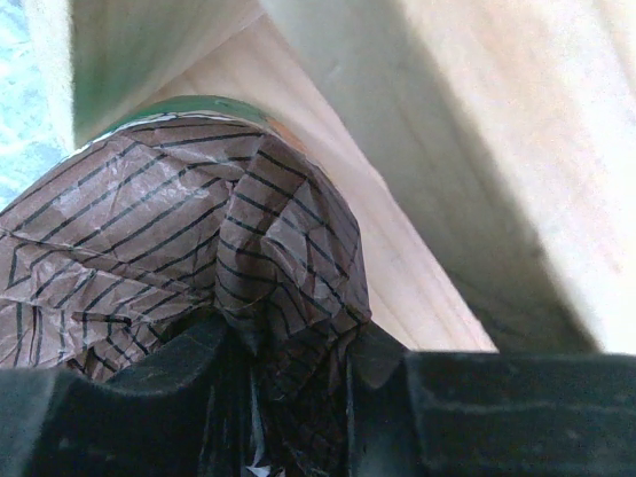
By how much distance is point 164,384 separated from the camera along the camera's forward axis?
0.068m

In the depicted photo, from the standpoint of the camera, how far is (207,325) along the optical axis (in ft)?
0.345

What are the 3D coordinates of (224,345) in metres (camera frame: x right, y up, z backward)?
(-0.020, -0.023, -0.095)

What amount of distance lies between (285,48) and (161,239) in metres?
0.186

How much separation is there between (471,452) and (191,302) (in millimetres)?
90

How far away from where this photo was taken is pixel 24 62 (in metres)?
0.253

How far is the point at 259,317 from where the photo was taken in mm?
106

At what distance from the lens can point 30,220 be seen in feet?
0.366

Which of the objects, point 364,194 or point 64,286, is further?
point 364,194

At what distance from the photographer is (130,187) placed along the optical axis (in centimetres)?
11.0

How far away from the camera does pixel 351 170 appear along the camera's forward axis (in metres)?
0.280

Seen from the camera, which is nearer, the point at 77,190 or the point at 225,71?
the point at 77,190

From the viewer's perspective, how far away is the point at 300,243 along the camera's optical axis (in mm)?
104

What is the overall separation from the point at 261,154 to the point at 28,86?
220 millimetres

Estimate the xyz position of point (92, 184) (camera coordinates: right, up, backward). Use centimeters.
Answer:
(-5.6, 1.4, -11.2)

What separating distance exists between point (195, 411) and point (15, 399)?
0.133 ft

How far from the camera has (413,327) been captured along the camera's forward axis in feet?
0.998

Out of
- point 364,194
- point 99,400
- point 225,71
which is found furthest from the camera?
point 364,194

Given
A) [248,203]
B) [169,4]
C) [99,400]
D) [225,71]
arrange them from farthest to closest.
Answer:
1. [225,71]
2. [169,4]
3. [248,203]
4. [99,400]

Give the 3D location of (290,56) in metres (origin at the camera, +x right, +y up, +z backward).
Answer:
(-0.016, 0.106, -0.261)

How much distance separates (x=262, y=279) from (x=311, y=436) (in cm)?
4.0

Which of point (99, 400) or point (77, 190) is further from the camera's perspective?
point (77, 190)

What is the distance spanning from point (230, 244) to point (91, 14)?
0.056m
